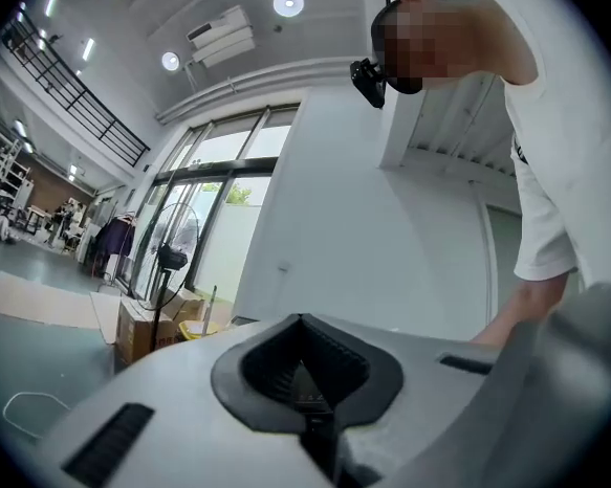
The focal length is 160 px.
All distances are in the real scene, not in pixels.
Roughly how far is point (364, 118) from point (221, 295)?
298.4 cm

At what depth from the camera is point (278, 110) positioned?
2.786m

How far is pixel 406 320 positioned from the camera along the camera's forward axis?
1083mm

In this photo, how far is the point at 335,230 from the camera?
1.382 m

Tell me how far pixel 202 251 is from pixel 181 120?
454.7 cm

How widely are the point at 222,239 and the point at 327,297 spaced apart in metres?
1.568

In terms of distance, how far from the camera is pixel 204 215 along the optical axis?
7.092 ft

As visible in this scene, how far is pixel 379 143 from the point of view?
1.480 m

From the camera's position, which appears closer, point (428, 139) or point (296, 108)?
point (428, 139)

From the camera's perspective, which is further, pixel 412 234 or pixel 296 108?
pixel 296 108

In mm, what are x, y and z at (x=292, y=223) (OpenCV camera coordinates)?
(-117, -192, 1473)

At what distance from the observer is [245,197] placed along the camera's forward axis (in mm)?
2116

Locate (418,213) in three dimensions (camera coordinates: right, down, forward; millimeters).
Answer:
(1058, -278, 1299)

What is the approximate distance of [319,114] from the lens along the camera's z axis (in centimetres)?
193.2

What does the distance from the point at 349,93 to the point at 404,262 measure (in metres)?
2.822

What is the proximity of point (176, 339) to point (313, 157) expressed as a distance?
2409mm

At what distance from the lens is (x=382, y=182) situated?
144.3cm

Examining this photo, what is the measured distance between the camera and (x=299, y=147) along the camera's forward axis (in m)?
1.768

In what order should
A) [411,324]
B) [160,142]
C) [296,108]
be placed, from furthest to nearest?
[160,142], [296,108], [411,324]

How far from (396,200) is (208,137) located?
4.231m

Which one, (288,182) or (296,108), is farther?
(296,108)

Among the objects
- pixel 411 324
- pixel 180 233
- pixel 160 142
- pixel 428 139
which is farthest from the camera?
pixel 160 142

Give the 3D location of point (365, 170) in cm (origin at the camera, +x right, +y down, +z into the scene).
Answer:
(63.1, -76.7, 151.3)
